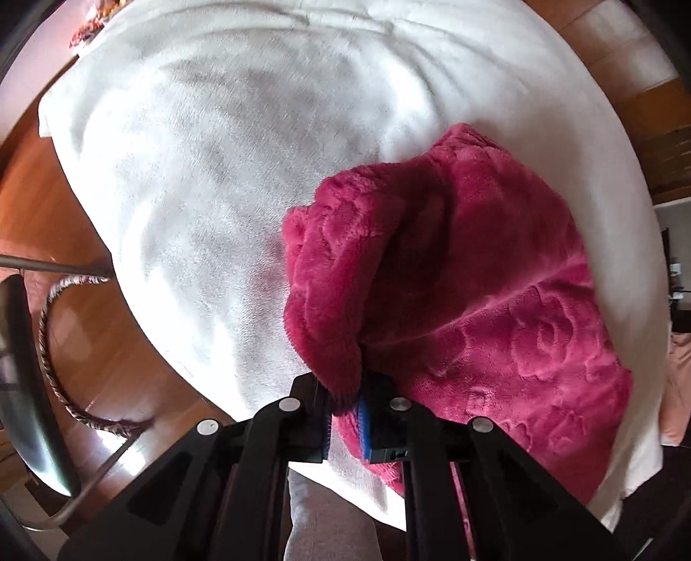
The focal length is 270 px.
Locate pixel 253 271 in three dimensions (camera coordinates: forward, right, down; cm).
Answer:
(16.7, -5.9, -0.9)

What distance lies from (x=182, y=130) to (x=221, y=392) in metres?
0.200

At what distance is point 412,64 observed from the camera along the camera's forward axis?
19.5 cm

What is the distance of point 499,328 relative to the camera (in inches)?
6.98

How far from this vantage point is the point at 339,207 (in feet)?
0.387

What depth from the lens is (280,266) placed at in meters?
0.171

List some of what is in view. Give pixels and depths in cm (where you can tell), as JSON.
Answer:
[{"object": "white cover", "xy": [194, 194], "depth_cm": 15.5}, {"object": "braided cord", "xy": [44, 351]}]

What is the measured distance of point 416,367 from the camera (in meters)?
0.164

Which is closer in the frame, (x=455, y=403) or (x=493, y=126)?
(x=455, y=403)

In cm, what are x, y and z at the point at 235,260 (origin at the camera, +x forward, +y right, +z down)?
(16.5, -7.1, -1.6)

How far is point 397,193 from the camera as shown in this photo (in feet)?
0.398

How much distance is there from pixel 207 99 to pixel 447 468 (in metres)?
0.247

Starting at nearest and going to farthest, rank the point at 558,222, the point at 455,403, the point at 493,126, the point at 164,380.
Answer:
the point at 558,222 → the point at 455,403 → the point at 493,126 → the point at 164,380

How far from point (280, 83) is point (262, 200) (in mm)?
107

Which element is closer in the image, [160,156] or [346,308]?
[346,308]

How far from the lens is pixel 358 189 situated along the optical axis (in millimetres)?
116

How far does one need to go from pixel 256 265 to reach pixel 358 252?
90mm

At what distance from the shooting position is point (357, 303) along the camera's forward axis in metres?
0.102
